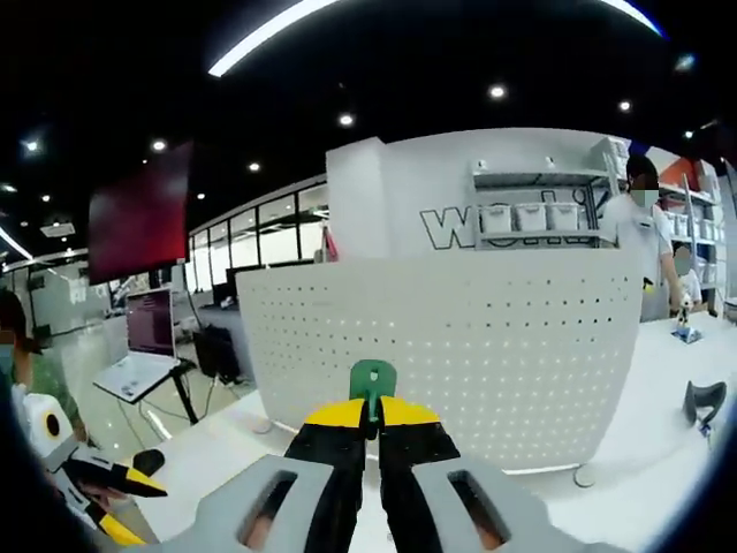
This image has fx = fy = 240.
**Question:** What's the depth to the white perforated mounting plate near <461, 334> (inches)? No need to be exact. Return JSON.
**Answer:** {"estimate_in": 11}

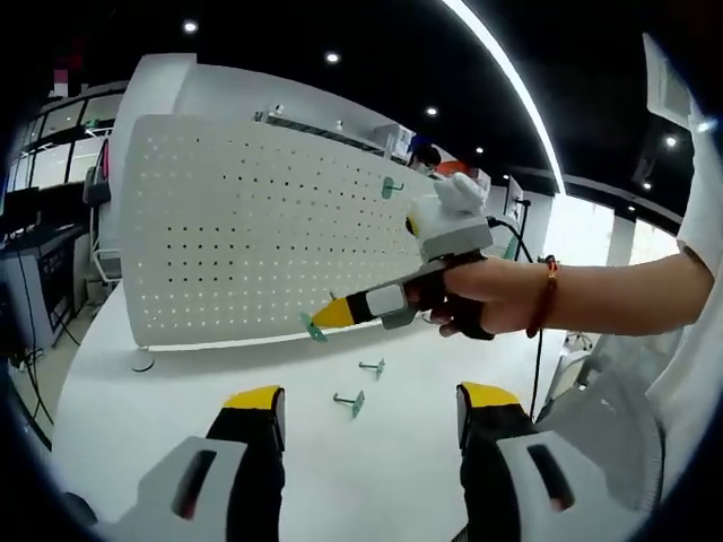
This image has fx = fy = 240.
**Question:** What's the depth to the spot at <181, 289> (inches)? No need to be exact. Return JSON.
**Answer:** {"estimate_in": 11}

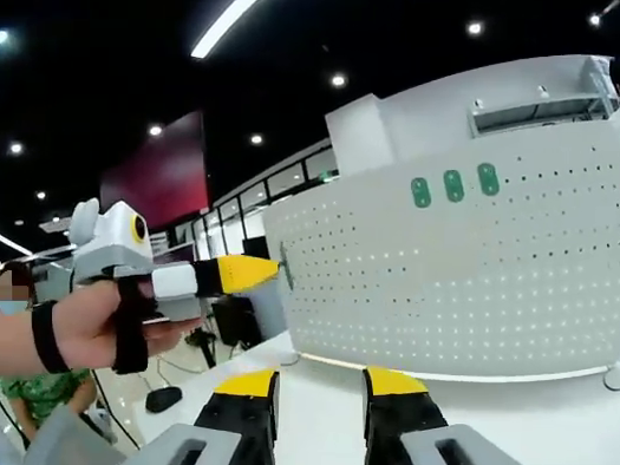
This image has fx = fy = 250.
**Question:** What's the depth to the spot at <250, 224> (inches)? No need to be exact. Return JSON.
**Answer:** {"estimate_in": 214}

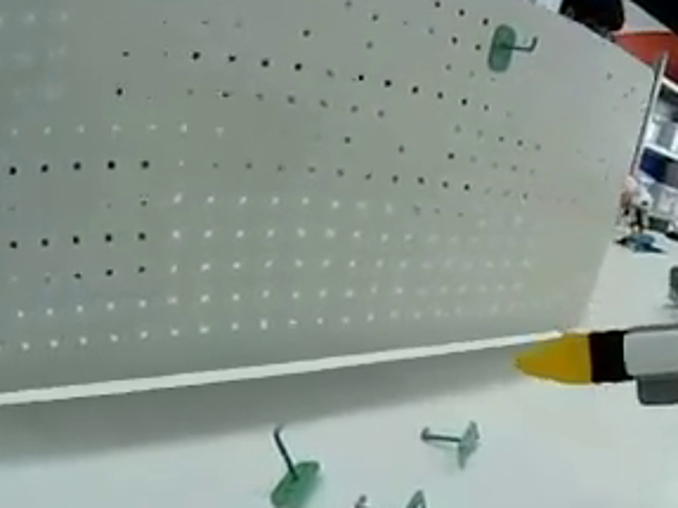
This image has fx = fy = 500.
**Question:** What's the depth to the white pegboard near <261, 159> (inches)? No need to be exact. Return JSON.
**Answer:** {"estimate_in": 15}

